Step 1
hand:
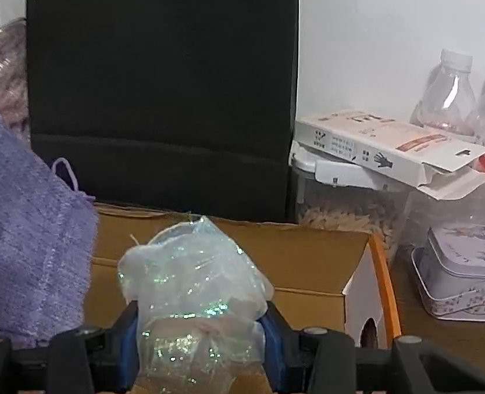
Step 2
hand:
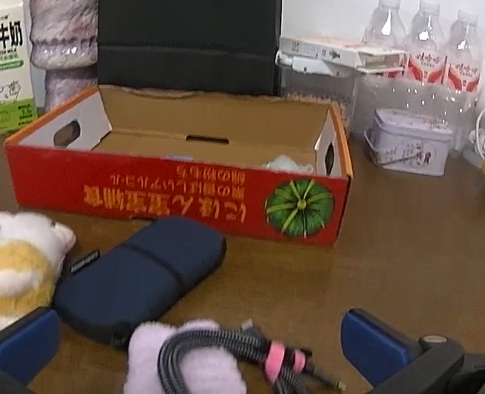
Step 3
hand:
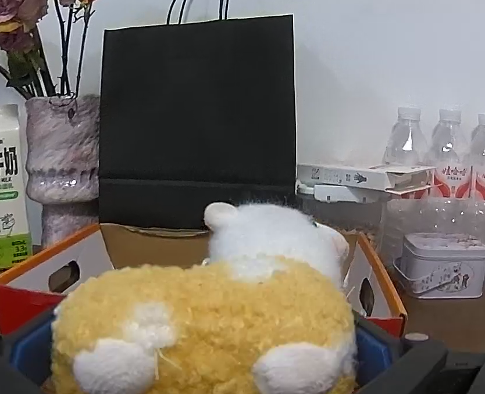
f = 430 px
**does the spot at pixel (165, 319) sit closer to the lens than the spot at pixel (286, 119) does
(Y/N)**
Y.

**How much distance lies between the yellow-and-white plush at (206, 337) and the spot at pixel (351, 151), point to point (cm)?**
Roughly 54.2 centimeters.

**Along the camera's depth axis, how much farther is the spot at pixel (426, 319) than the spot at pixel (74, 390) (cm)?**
Roughly 33.3 centimeters.

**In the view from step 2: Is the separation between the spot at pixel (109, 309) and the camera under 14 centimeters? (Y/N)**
N.

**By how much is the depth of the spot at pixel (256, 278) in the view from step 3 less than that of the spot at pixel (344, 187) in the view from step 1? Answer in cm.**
25.4 centimeters.

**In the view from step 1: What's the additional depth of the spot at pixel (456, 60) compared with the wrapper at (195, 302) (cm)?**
Roughly 24.5 centimeters.

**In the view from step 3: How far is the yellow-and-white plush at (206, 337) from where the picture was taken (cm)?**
Roughly 9.5 centimeters.

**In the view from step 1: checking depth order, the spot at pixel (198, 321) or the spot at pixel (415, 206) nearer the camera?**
The spot at pixel (198, 321).

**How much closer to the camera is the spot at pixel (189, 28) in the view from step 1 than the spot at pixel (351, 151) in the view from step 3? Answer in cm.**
28.0 centimeters.

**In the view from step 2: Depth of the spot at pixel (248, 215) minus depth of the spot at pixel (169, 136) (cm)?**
Roughly -21.7 centimeters.

